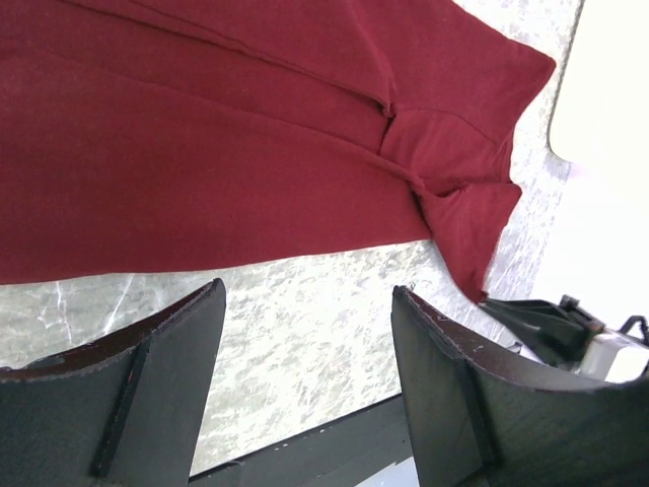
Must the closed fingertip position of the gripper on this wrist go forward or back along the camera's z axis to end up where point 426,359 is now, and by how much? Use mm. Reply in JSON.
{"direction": "back", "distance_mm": 48}

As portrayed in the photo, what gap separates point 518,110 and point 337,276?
0.33 meters

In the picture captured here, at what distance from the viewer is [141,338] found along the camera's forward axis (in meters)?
0.09

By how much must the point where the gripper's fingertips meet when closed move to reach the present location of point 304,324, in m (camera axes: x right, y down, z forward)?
(-0.012, 0.056, 0.227)

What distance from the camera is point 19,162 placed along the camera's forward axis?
0.20 m

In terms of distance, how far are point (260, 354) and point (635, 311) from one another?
71.6 centimetres

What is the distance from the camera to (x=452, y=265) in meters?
0.50

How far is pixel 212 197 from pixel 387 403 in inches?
15.22

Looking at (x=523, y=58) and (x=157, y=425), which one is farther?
(x=523, y=58)

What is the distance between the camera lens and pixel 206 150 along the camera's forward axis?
0.850 feet

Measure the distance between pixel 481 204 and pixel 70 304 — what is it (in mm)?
452

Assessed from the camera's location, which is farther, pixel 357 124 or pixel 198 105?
pixel 357 124

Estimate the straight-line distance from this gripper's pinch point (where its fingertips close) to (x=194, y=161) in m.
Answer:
0.15

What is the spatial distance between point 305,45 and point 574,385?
0.28 m

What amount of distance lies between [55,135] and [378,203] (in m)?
0.26

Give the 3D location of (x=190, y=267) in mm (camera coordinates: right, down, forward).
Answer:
(-90, 14, 270)

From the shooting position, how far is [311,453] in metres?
0.44

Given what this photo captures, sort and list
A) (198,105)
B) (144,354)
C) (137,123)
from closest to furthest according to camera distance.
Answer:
(144,354), (137,123), (198,105)

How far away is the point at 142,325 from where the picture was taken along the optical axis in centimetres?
10.0

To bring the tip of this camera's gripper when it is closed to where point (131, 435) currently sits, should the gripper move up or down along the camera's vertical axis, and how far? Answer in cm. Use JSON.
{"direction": "down", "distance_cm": 2.1}

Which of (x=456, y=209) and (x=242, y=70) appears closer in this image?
(x=242, y=70)

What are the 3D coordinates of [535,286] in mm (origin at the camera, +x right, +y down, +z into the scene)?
(435, 83, 807)

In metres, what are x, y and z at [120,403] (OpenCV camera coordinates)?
(-0.039, 0.030, 0.075)

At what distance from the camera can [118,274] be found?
249mm

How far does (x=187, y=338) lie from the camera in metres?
0.11

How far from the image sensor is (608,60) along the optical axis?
0.60 meters

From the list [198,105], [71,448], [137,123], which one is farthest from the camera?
[198,105]
